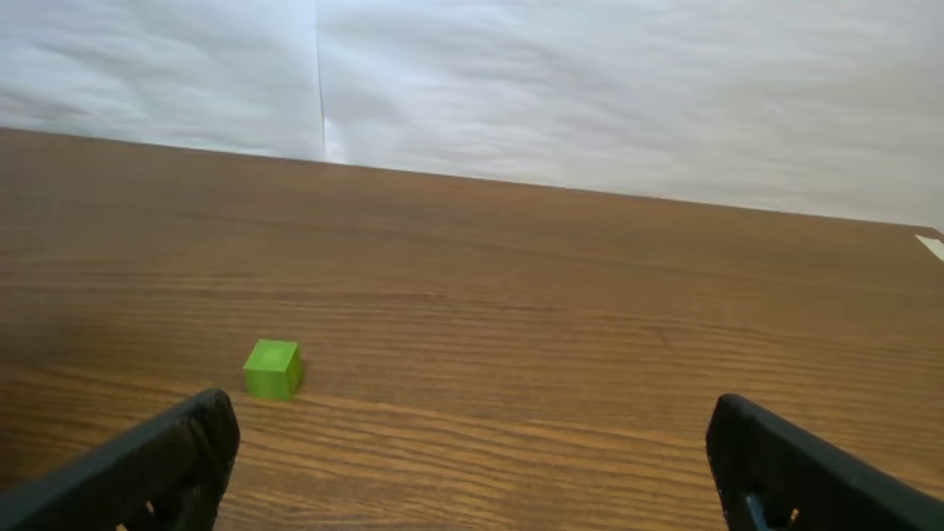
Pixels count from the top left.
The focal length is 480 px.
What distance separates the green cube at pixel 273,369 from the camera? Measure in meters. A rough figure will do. 0.30
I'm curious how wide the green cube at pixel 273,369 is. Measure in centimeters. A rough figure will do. 3
